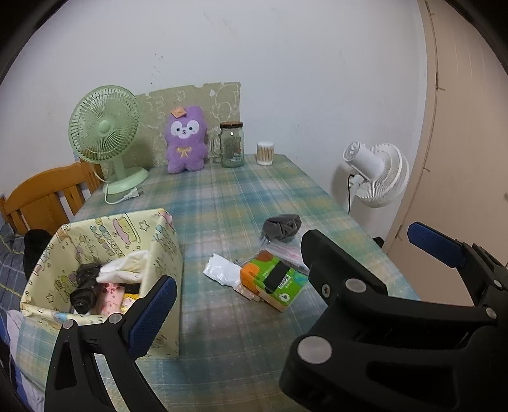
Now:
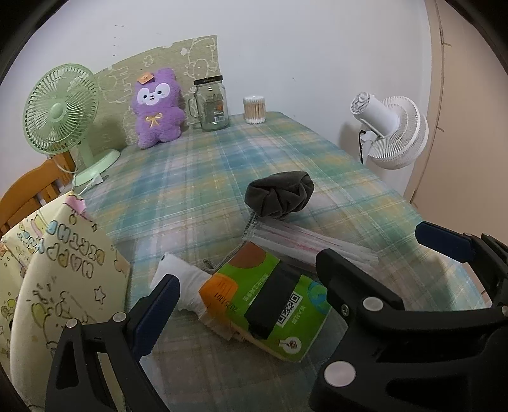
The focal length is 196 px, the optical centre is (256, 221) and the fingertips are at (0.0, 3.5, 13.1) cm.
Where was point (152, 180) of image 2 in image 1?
[188, 204]
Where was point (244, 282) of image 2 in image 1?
[262, 268]
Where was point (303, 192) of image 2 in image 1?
[294, 226]
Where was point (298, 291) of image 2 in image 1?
[289, 274]
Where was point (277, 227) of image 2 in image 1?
[279, 244]
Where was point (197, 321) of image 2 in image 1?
[232, 291]
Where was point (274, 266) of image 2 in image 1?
[277, 262]
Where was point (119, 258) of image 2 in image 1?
[180, 254]
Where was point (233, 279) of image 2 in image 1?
[257, 266]
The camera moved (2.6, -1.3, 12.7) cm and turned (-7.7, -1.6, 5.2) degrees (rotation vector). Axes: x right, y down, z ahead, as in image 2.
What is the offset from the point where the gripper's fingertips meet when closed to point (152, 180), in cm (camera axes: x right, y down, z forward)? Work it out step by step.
Same point in image 1: (188, 204)
Lens distortion: too large to triangulate
Depth by eye ≈ 28.7 cm
Right of the camera ≈ -17.1 cm
Down from the camera ≈ -6.9 cm
Offset = (right, down, depth) - fingertips = (-17.1, -6.9, 28.7) - (0.0, 3.5, 13.1) = (-17.1, -10.4, 15.6) cm
Would the fingertips close on that exact spot? no
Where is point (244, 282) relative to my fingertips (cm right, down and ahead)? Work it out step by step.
Same point in image 1: (262, 268)
Lens distortion: small
With the camera's turn undone = (262, 268) rotated by (7.7, 1.6, -5.2) degrees = (270, 240)
Shift in y = 240 - 282 = -42 px
Pixels from centre = 240 - 221 = 19 px
Depth = (focal length × move down - pixels from centre × move ahead) / shift = (196 × (-1.3) - 19 × 12.7) / (-42) = (-254.8 - 241.3) / (-42) = -496.1 / (-42) = 11.8 cm
Right of the camera = (x - centre x) × depth / focal length = (244 - 256) × 11.8 / 196 = -0.7 cm
Down from the camera = (y - centre y) × depth / focal length = (282 - 221) × 11.8 / 196 = 3.7 cm
Offset = (right, down, depth) - fingertips = (-0.7, 3.7, 11.8) - (0.0, 3.5, 13.1) = (-0.7, 0.2, -1.3) cm
Would the fingertips close on that exact spot? yes
